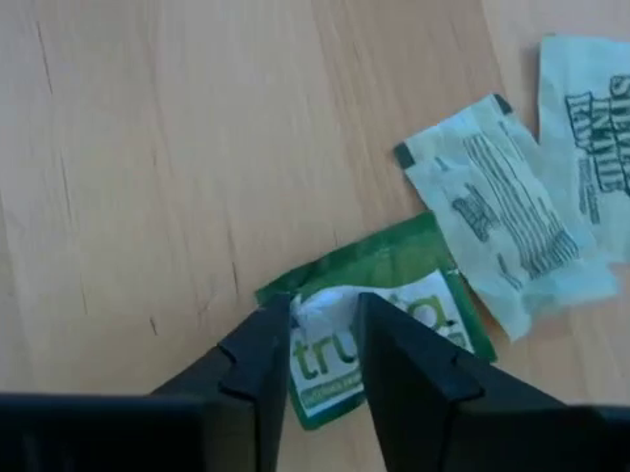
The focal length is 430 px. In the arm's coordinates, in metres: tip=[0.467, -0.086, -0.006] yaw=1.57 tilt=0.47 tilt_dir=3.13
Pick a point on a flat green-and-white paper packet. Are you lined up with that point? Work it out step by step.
Flat green-and-white paper packet: pixel (330, 349)
Going straight down, the gripper lands at: (311, 314)
Gap right in the image ~ 0.004 m
Gap up in the image ~ -0.008 m
Image right, in the arm's axes = (cos(yaw), sin(yaw)) = (cos(1.57), sin(1.57)) = (0.001, 1.000)
Image up, in the arm's axes = (-sin(yaw), cos(yaw)) = (-1.000, 0.001)
Move = gap right * image right + gap up * image up = 0.004 * (0.001, 1.000) + (-0.008) * (-1.000, 0.001) = (0.008, 0.004) m
Target = tip + move = (0.467, -0.086) + (0.008, 0.004) = (0.475, -0.082) m
Distance to move = sqrt(0.008**2 + 0.004**2) = 0.009 m
Lined up (within 0.02 m)? 0.009 < 0.02, so yes
